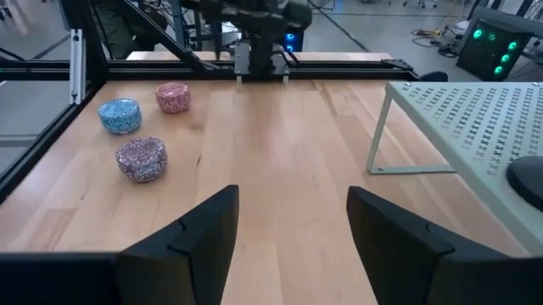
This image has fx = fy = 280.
fingertips to the round blue patterned tin located at (120,113): 0.422 metres
